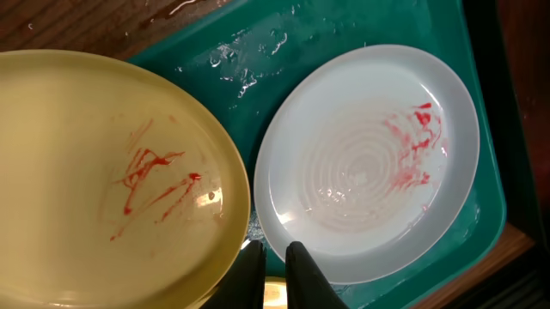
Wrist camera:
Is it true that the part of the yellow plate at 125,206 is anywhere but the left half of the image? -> no
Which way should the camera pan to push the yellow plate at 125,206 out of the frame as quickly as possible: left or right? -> right
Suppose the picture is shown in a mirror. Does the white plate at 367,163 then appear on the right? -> no
